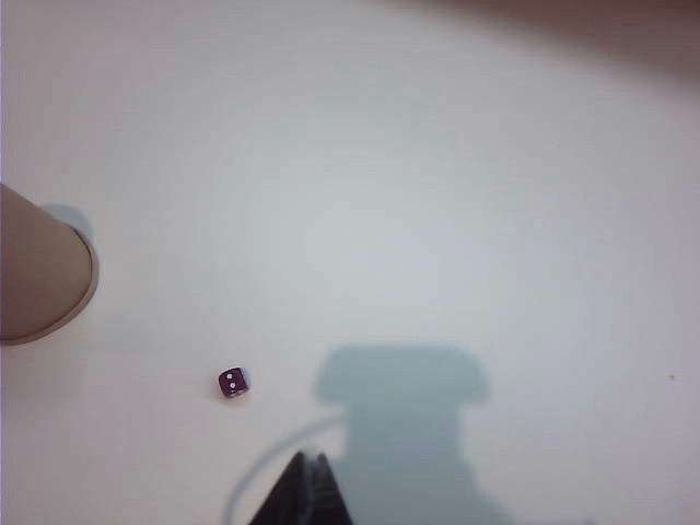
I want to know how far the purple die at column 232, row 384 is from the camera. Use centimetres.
~25.5cm
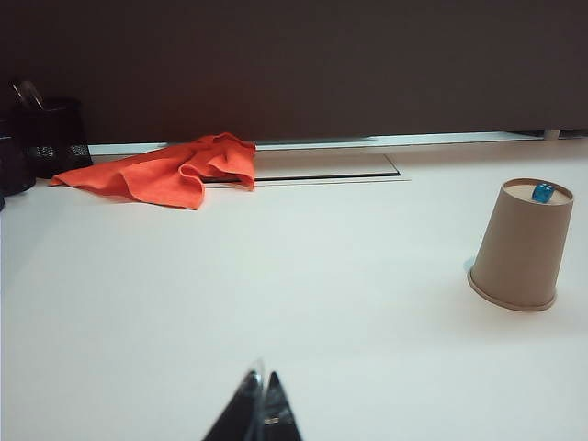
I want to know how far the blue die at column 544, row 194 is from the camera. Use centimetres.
~32.6cm
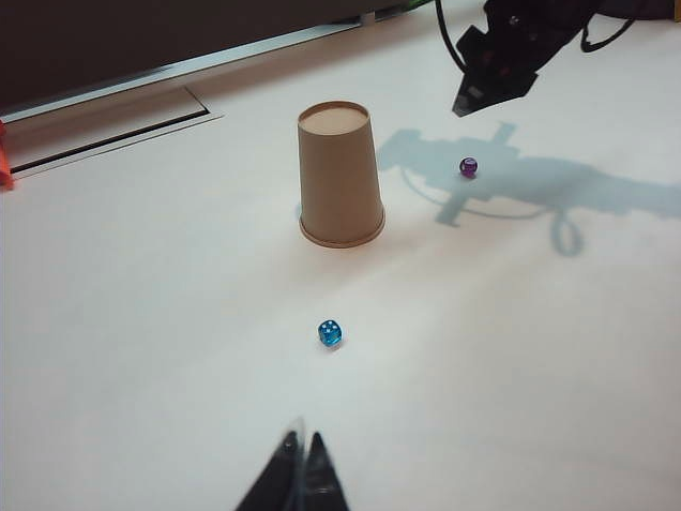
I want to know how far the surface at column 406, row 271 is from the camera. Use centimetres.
~36.1cm
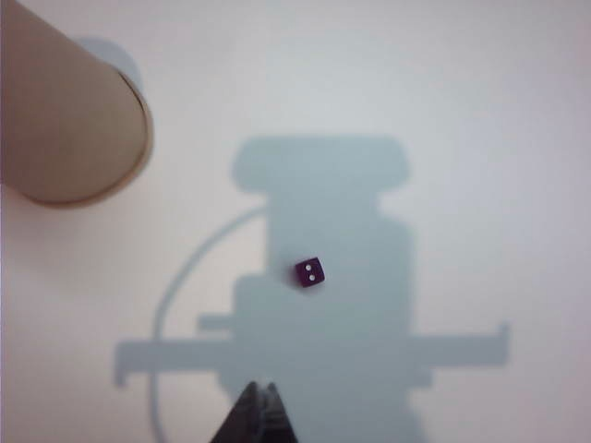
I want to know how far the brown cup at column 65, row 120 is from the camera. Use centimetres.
~14.7cm
